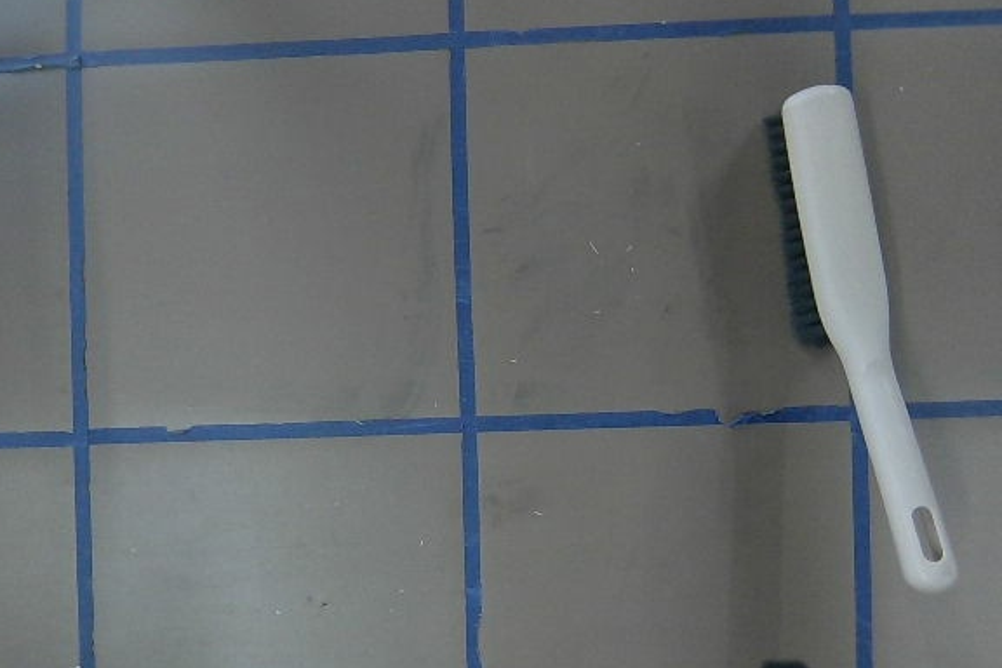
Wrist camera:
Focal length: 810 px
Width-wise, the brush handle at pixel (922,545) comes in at 24 mm.
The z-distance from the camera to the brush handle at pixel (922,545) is 403 mm.
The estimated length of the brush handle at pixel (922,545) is 120 mm.
